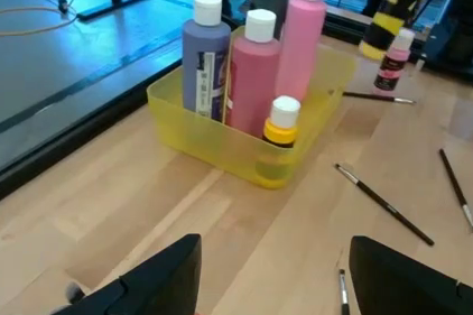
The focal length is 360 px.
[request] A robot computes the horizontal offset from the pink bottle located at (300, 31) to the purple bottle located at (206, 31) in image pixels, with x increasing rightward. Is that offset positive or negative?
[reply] negative
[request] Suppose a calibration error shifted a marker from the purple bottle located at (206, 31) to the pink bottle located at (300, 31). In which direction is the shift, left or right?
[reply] right
